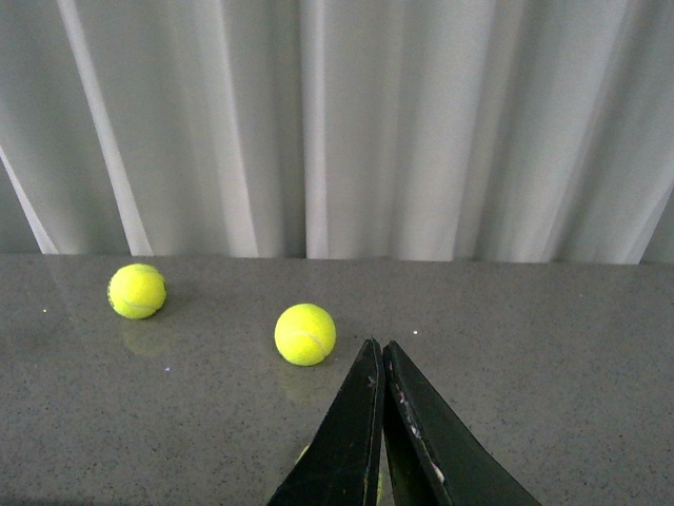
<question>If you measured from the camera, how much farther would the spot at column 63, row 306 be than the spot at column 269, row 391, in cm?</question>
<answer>12 cm.</answer>
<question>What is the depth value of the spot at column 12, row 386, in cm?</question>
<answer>44 cm.</answer>
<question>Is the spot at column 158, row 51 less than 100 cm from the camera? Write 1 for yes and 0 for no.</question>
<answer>1</answer>
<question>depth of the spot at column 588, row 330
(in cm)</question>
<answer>54 cm.</answer>
